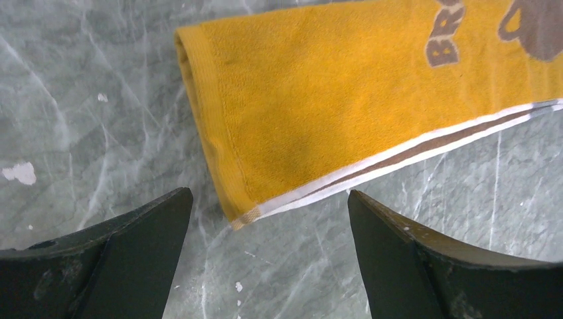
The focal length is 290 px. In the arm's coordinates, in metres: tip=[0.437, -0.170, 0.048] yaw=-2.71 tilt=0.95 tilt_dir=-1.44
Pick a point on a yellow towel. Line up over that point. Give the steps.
Yellow towel: pixel (344, 89)
Spot straight below the gripper: (253, 189)
Offset right in the picture ≈ 0.064 m
Offset up in the picture ≈ 0.068 m
Picture right, in the arm's axes = (cos(yaw), sin(yaw)) = (cos(-2.71), sin(-2.71)) = (-0.908, -0.418)
Picture up, in the arm's axes = (-sin(yaw), cos(yaw)) = (0.418, -0.908)
Move = offset right · picture right + offset up · picture up = 0.064 · (-0.908, -0.418) + 0.068 · (0.418, -0.908) = (-0.030, -0.088) m
Target = tip + move = (0.437, -0.170) + (-0.030, -0.088) = (0.407, -0.258) m
Distance to move = √((-0.030)² + (-0.088)²) = 0.093 m
Lined up already (within 0.02 m)? 0.093 ≥ 0.02, so no
